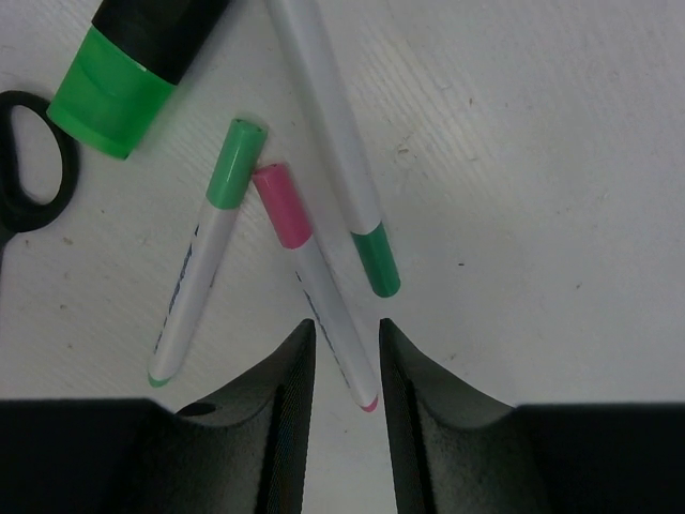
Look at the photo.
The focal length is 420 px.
**Question:** If this photo were flipped top to bottom, would the green highlighter near [119, 96] appear to the right or left of the pink-capped pen near [305, 269]?
**Answer:** Left.

**Question:** In this photo, which edge of the pink-capped pen near [305, 269] faces toward the scissors near [67, 163]: left or right?
**Answer:** Left.

